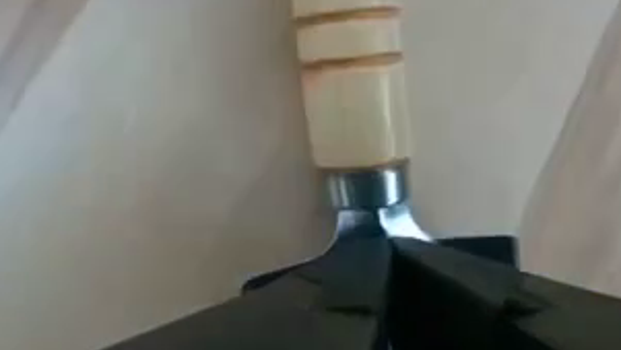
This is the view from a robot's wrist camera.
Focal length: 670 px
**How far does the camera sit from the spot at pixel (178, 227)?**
I'd say 113 mm.

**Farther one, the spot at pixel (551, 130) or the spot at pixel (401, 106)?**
The spot at pixel (551, 130), I'd say.

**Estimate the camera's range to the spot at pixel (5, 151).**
Depth: 106 mm.

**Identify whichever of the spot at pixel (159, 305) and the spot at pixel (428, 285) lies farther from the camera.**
The spot at pixel (159, 305) sits farther back.

